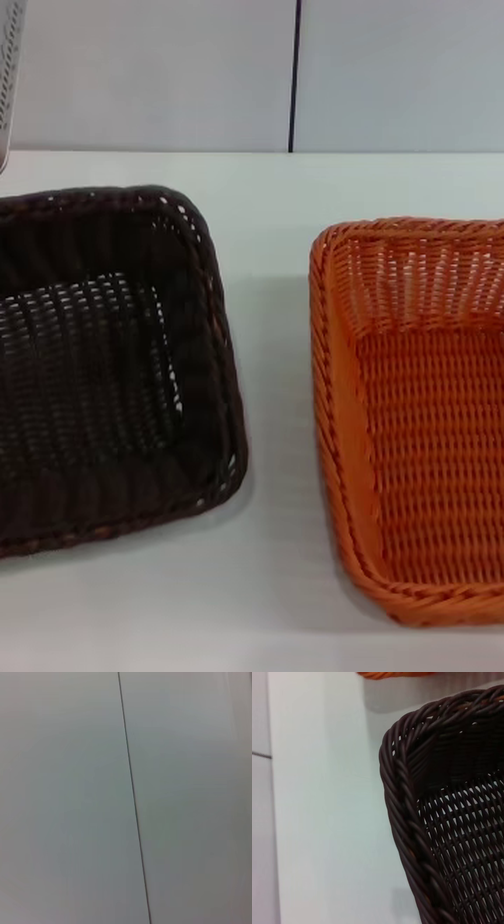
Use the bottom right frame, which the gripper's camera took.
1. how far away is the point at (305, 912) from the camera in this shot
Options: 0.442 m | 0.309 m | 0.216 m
0.442 m
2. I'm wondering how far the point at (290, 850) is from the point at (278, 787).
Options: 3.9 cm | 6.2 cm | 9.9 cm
9.9 cm
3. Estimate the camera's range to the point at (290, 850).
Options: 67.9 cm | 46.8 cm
46.8 cm
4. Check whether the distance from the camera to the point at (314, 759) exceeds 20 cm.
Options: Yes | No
Yes
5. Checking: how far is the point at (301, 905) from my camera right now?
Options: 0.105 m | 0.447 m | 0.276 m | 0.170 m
0.447 m
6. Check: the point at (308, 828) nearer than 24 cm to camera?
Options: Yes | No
No
